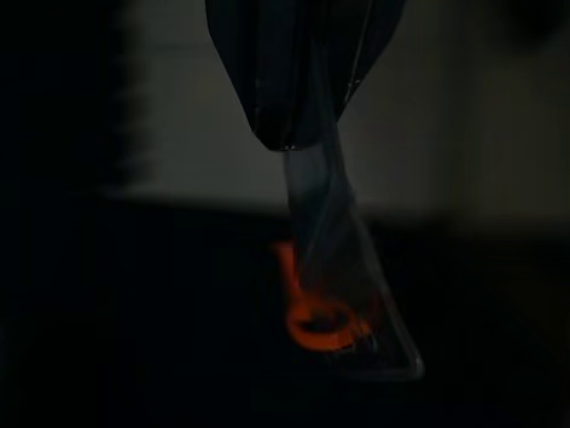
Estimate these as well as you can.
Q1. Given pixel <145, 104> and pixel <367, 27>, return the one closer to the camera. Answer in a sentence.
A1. When pixel <145, 104> and pixel <367, 27> are compared by distance to the camera, the closer is pixel <367, 27>.

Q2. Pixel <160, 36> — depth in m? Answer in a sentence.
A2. Pixel <160, 36> is at a depth of 0.786 metres.

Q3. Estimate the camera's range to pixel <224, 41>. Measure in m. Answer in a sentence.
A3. Measured from the camera, pixel <224, 41> is 0.080 metres away.

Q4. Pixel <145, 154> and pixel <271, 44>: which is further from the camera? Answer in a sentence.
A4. Of pixel <145, 154> and pixel <271, 44>, the one with the larger depth is pixel <145, 154>.

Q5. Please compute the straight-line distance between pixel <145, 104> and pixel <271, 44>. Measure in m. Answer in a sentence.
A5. The Euclidean distance from pixel <145, 104> to pixel <271, 44> measures 0.780 metres.

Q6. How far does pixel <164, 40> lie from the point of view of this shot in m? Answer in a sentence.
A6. The depth at pixel <164, 40> is 0.785 metres.

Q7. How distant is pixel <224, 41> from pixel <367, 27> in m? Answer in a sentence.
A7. The direct distance between pixel <367, 27> and pixel <224, 41> works out to 0.024 metres.

